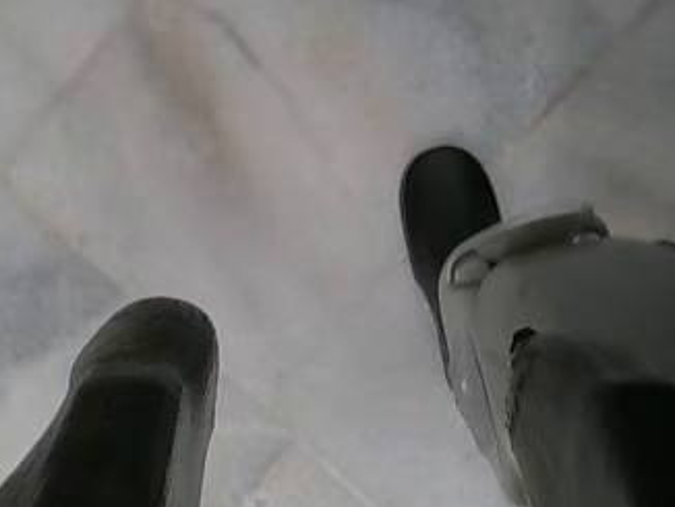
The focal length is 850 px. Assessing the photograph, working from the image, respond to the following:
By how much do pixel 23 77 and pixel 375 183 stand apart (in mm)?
283

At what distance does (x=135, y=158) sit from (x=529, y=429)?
1.899 feet

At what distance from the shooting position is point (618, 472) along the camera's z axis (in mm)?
72

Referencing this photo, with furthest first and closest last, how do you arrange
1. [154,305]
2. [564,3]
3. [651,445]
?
1. [564,3]
2. [154,305]
3. [651,445]

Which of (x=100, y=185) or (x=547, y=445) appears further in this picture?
(x=100, y=185)

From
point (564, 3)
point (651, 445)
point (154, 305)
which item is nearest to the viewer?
point (651, 445)

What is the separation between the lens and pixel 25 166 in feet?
2.110

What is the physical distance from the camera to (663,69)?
620 mm

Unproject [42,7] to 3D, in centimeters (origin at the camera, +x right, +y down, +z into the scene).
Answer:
(-22.5, -18.8, 63.3)

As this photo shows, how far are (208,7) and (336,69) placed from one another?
0.352 feet

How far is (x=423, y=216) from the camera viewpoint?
0.620 m

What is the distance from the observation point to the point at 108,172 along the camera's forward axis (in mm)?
641

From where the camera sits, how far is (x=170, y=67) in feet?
2.078

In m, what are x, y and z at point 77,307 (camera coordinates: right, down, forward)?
(-0.203, 0.043, 0.649)

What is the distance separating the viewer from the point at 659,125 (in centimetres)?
62.3

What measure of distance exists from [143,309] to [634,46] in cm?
59.7

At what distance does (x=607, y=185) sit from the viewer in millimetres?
627

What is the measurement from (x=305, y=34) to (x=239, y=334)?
0.232 m

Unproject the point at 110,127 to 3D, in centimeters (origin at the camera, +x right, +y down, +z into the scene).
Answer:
(-17.3, -9.6, 63.8)

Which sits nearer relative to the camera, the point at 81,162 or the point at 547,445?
the point at 547,445

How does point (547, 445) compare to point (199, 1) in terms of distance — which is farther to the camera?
point (199, 1)

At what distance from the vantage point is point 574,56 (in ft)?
2.041
